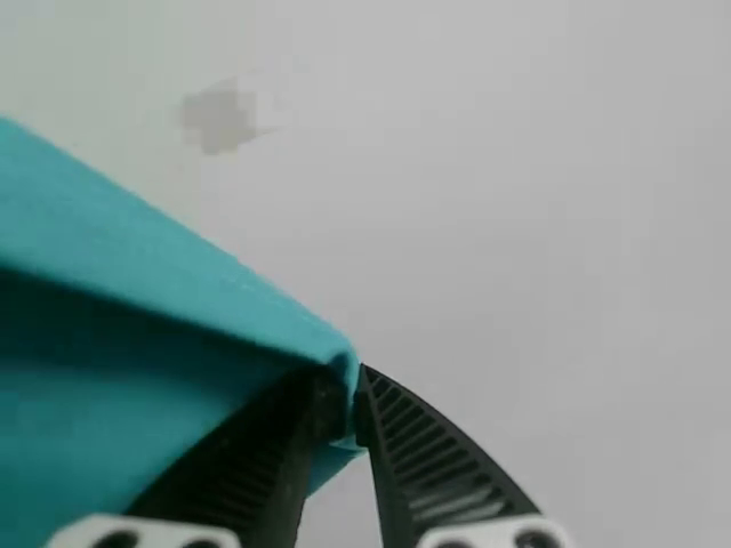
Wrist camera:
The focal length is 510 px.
Prompt: Is the gap between the camera and point column 647, row 272 smaller than 15 cm? Answer yes or no.
Response: no

Prompt: Is the gap between the camera and point column 286, row 435 smaller than 23 cm? Answer yes or no.
Response: yes

Prompt: Is the gap between the camera and point column 496, row 504 smaller than 18 cm? Answer yes or no.
Response: yes

Prompt: Is the gap between the camera and point column 252, row 438 smaller than 4 cm? Answer yes or no.
Response: no

Prompt: Is the gap between the camera and point column 615, row 376 smaller than 70 cm? Answer yes or no.
Response: yes

Prompt: Is the gap between the camera and point column 591, row 428 smaller than 74 cm? Answer yes or no.
Response: yes

Prompt: What's the depth to point column 265, row 494?
Response: 8.6 cm

Prompt: How far are point column 265, row 494 and point column 591, row 428 from each other?
Response: 27.5 cm

